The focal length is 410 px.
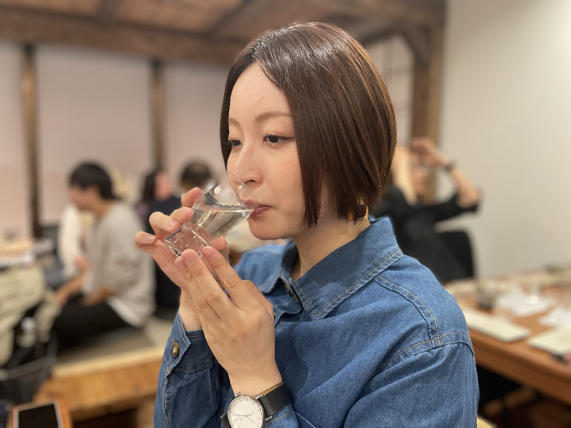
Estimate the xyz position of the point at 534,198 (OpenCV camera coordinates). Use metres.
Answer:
(1.92, -0.12, 3.16)

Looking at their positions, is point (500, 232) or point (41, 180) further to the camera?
point (41, 180)

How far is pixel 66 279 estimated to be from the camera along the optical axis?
13.1ft

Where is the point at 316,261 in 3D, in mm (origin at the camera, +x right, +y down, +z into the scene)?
(60, 92, 795)

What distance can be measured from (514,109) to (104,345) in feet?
12.0

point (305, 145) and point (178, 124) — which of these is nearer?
point (305, 145)

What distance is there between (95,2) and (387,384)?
16.4ft

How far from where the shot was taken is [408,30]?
12.5ft

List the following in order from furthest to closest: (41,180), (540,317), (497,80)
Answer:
1. (41,180)
2. (497,80)
3. (540,317)

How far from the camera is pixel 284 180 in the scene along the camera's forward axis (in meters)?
0.66

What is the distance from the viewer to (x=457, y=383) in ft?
1.97

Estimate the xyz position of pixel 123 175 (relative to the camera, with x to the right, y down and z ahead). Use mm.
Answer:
(-2152, -517, 5441)

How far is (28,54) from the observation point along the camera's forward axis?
4750 mm

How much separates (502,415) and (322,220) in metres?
2.09

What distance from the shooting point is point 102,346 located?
3.03 metres

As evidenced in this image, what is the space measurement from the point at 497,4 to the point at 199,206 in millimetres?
3641

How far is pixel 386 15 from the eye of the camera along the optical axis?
369 centimetres

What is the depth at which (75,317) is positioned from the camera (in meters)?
2.86

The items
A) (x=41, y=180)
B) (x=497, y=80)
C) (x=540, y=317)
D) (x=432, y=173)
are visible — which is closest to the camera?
(x=540, y=317)

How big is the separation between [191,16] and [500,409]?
474 cm

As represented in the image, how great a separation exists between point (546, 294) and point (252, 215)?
6.77 ft

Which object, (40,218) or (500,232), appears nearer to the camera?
(500,232)

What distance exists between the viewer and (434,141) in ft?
13.1
